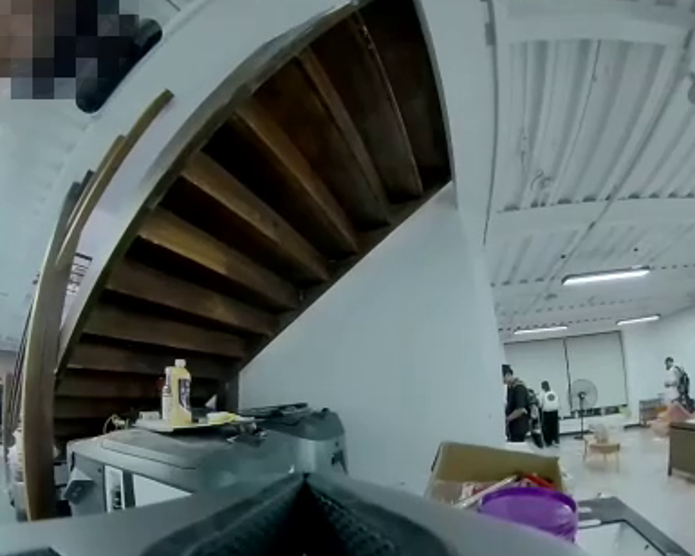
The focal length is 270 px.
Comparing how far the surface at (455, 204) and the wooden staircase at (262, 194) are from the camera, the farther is the surface at (455, 204).
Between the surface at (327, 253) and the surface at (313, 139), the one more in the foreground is the surface at (313, 139).
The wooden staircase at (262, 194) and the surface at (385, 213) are 0.81 m apart.
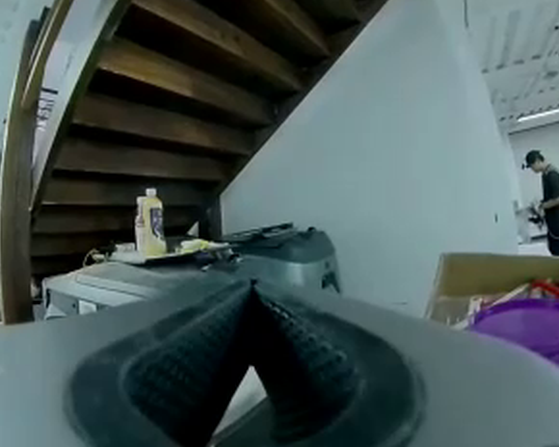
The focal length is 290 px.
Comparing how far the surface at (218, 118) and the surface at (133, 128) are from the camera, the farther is the surface at (218, 118).
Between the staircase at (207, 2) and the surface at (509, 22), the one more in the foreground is the staircase at (207, 2).
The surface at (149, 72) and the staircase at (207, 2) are 0.40 m apart.
